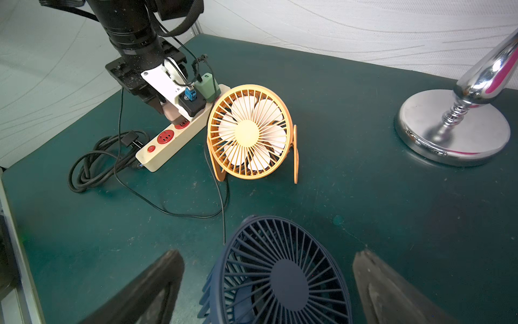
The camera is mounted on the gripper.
gripper advance to level with the navy blue fan ... 3.9 centimetres
claw alignment to the navy blue fan ... right by 1.4 centimetres and down by 7.0 centimetres
